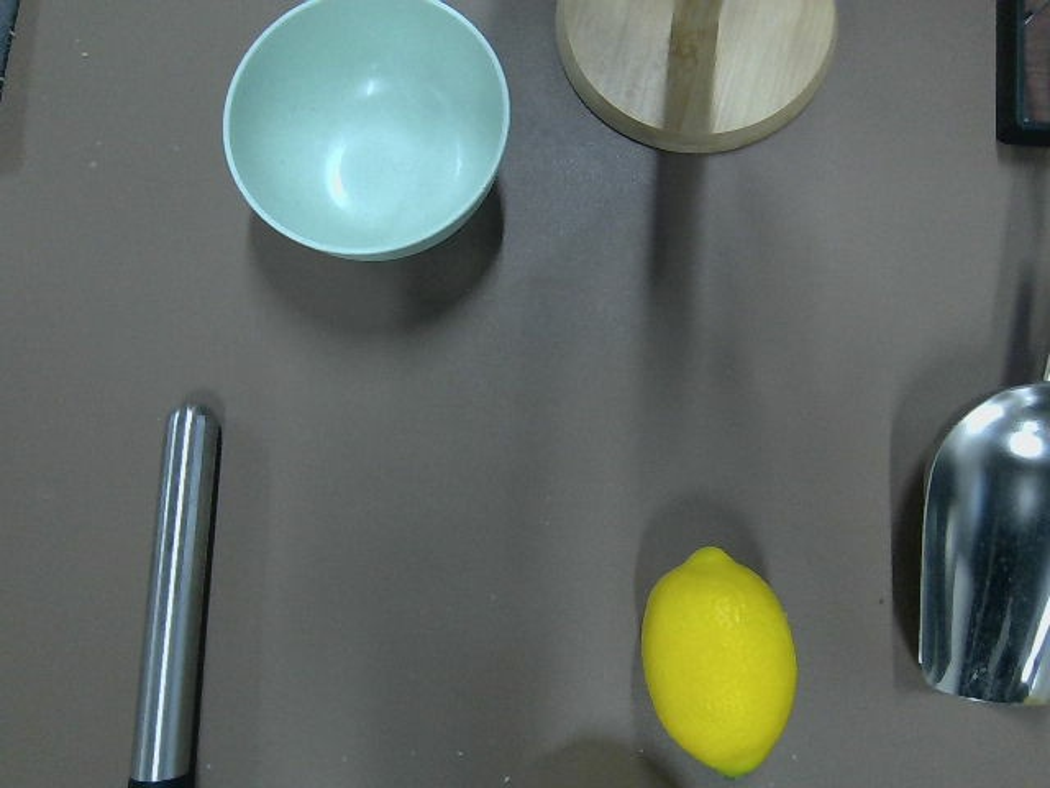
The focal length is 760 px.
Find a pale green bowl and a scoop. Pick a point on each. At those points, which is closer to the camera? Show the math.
Pale green bowl: at (366, 119), depth ≈ 40.7 cm
Scoop: at (986, 517), depth ≈ 35.3 cm
Depths: 35.3 < 40.7
Closer to the camera: scoop
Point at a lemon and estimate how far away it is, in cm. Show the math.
Pixel: (719, 665)
Opposite edges: (649, 686), (790, 639)
Apparent span = √((790 − 649)² + (686 − 639)²) = 149 px
Physical span ≈ 6.2 cm
Distance from the camera = focal length × physical span ÷ apparent span = 760 × 6.2 ÷ 149 = 31.6 cm
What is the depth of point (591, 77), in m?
0.401
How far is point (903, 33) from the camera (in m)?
0.410
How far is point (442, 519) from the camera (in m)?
0.378
